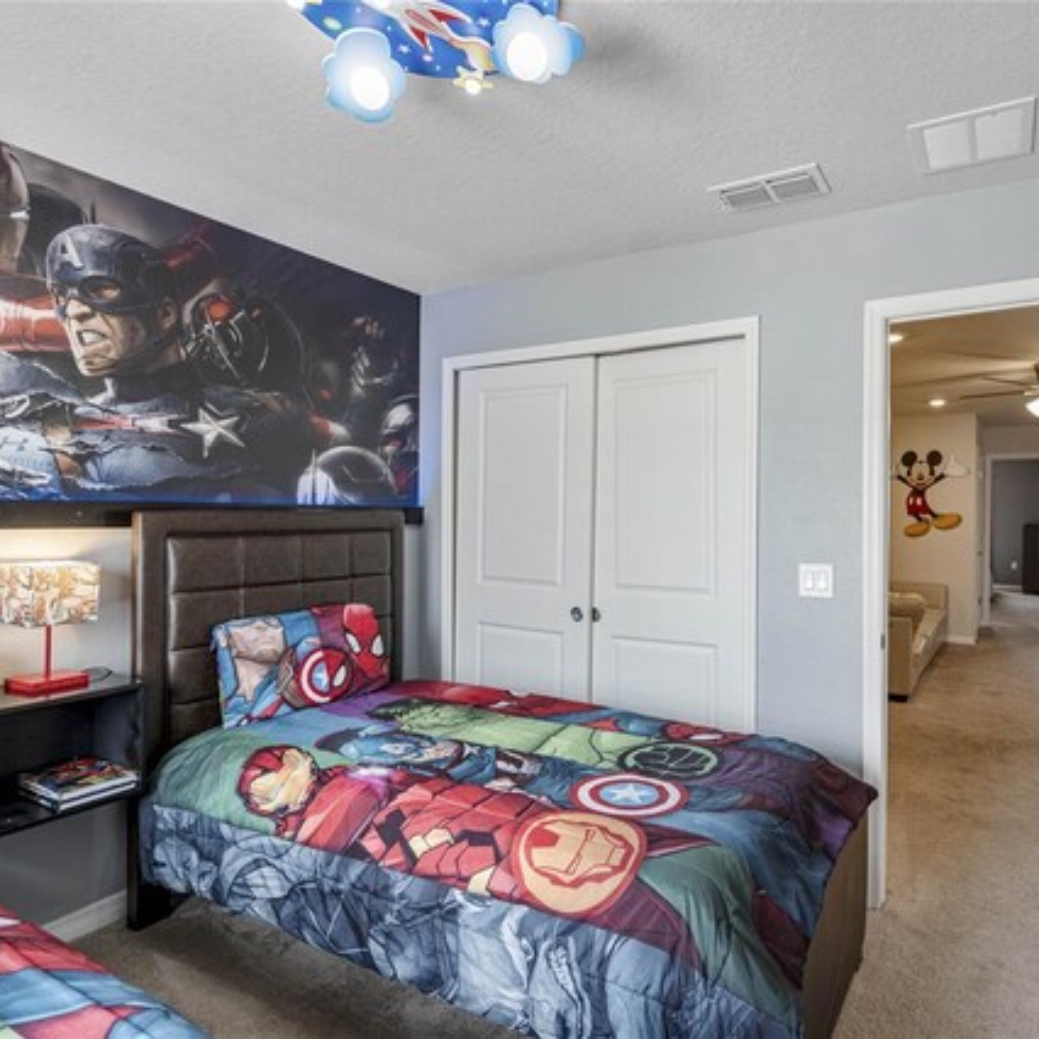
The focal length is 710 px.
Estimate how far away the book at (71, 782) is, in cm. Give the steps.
Endpoints: (25, 797), (132, 768)
Physical span: about 33.8 cm
Span in the image = sqrt((132 - 25)^2 + (797 - 768)^2) = 111 px
Distance = focal length * physical span / span in the image = 710 * 33.8 / 111 = 216.2 cm
